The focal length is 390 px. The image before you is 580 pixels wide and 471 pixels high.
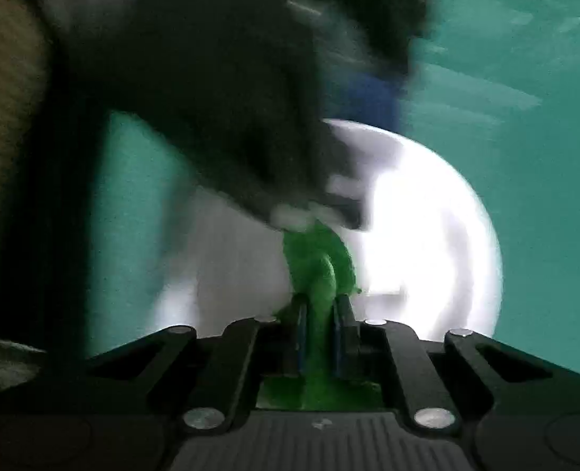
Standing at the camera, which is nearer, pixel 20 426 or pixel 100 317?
pixel 20 426

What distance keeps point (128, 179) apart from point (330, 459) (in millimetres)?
193

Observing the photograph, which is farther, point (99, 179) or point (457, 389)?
point (99, 179)

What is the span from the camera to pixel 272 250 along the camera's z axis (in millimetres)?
202

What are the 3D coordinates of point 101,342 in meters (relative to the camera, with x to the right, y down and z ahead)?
(-0.109, 0.062, 0.202)

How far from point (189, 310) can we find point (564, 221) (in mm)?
233

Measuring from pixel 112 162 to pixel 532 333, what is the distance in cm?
27.0

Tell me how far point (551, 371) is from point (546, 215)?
7.24 inches

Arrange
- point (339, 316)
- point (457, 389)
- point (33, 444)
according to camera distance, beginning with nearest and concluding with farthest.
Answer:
point (33, 444), point (457, 389), point (339, 316)

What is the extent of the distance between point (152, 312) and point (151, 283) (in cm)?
1.6

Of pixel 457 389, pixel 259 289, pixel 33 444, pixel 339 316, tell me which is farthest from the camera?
pixel 259 289

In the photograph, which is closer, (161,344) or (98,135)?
(161,344)

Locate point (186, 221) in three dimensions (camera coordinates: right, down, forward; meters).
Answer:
(-0.055, -0.007, 0.203)

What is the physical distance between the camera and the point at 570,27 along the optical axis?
0.686 feet

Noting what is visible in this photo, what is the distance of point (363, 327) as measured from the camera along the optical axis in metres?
0.108

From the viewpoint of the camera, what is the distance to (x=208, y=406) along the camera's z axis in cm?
6.1

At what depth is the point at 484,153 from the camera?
8.11 inches

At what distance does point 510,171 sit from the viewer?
0.206 meters

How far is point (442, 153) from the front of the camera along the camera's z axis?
20.6 cm

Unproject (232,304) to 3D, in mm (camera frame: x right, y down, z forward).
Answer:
(-30, 36, 202)

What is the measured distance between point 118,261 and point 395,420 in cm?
18.6

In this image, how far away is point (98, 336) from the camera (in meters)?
0.202

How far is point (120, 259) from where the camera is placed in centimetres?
20.3
